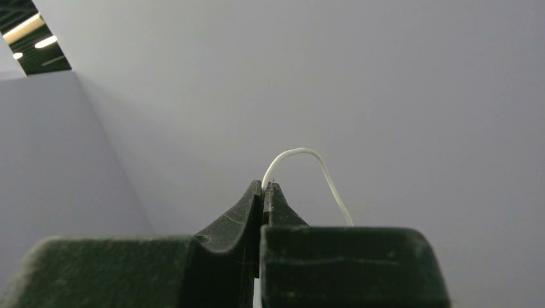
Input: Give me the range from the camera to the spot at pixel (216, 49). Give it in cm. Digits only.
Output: 61.4
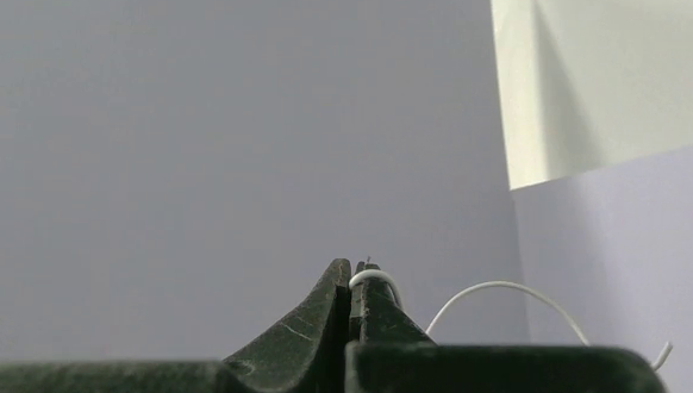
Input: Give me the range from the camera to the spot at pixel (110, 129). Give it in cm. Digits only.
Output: 71.3
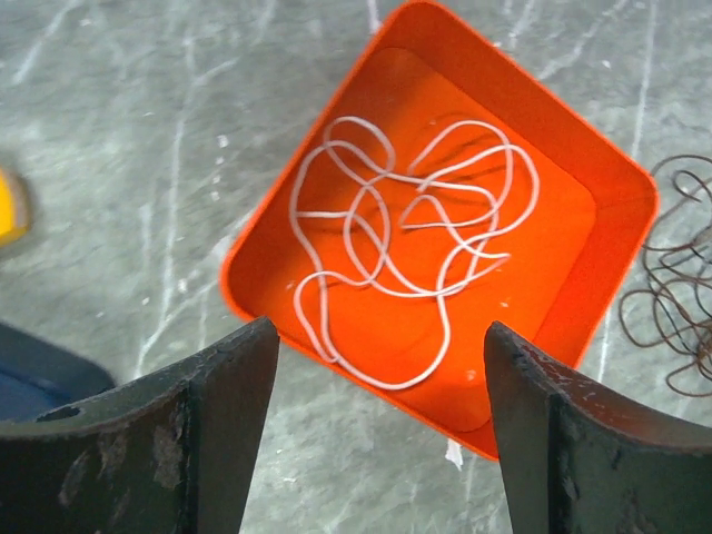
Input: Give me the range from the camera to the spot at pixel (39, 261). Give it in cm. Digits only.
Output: 25.7
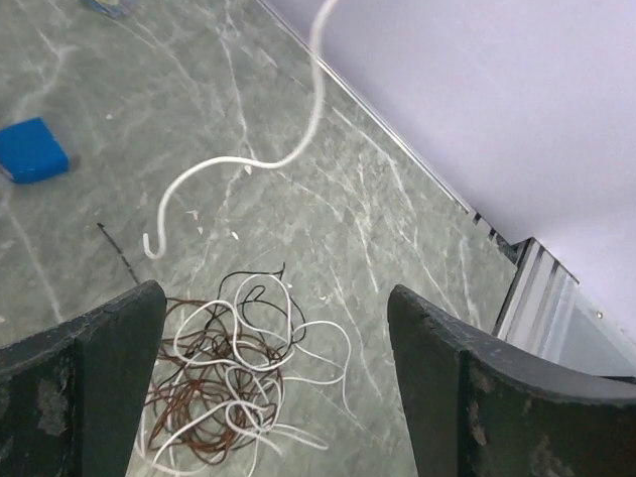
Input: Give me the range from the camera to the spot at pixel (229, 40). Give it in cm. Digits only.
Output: 48.4
